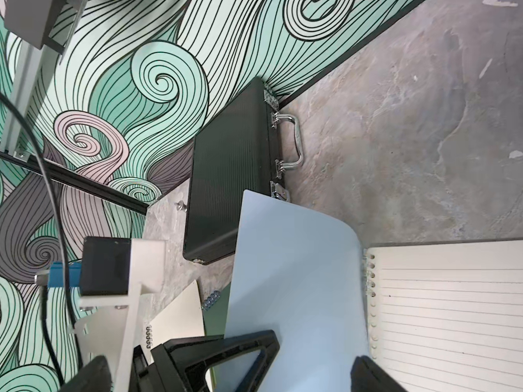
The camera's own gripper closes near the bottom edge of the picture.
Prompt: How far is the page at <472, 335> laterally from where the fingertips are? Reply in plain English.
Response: That's 8.1 inches right.

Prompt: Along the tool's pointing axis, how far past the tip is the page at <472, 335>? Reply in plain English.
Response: That'd be 3.8 inches.

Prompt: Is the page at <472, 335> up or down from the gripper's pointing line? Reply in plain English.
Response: Shift down.

